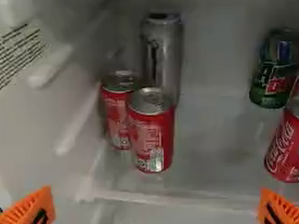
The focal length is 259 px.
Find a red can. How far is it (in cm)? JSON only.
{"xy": [152, 132], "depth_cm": 30.7}
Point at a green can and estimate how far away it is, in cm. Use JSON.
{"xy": [276, 68], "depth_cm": 40.5}
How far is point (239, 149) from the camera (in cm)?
54.9
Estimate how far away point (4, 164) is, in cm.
19.6
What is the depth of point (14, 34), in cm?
19.1
